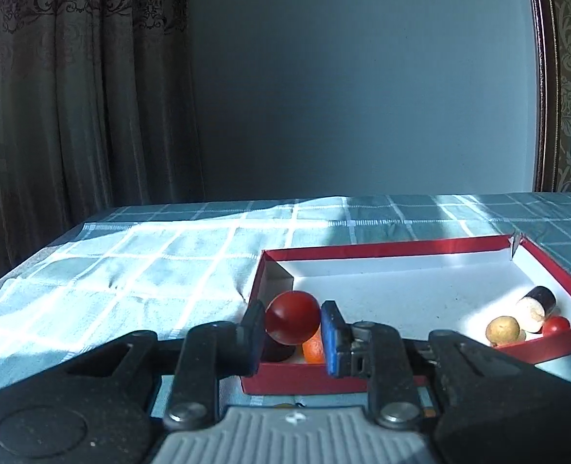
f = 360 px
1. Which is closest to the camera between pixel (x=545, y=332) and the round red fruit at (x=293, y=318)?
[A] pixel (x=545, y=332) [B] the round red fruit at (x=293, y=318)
[B] the round red fruit at (x=293, y=318)
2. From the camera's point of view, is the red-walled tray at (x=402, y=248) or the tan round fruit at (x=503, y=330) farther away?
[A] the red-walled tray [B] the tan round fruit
[A] the red-walled tray
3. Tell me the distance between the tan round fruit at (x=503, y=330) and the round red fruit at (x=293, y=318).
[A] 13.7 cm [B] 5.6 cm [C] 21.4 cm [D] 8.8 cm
[C] 21.4 cm
